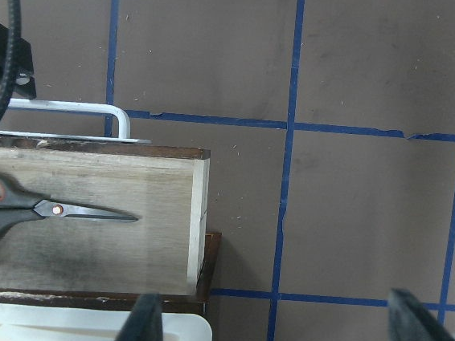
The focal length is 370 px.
Input: Along the line the hand is pointing, how far ahead of the fingertips does the handle at pixel (0,220) lie?
Output: 16.3 centimeters
Input: In which lateral direction, left or right, does the handle at pixel (0,220) sit relative to the gripper?
Output: left
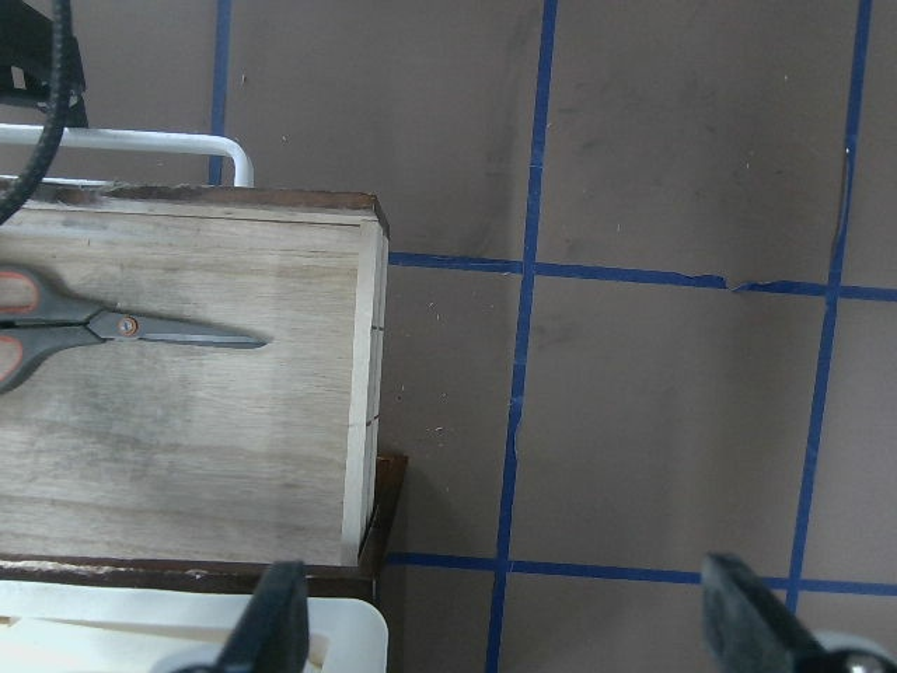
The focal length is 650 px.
Input: Along the line the hand is pointing, how far ahead of the fingertips does the handle at pixel (25,347) lie?
Output: 16.0 centimeters
Input: In which lateral direction, left or right, does the handle at pixel (25,347) sit relative to the gripper?
Output: left
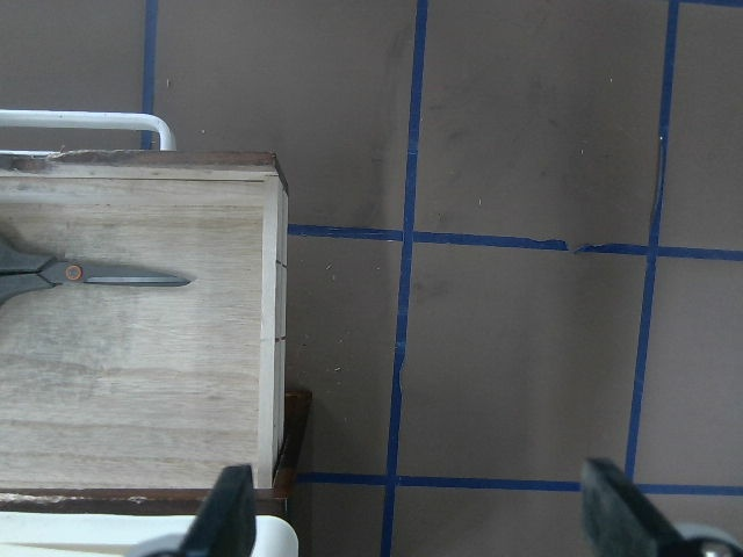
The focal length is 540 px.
Input: Along the line the hand is pointing, how far ahead of the fingertips does the handle at pixel (12,118) lie?
Output: 21.4 centimeters
Input: In which lateral direction, left or right, does the handle at pixel (12,118) sit relative to the gripper?
Output: left
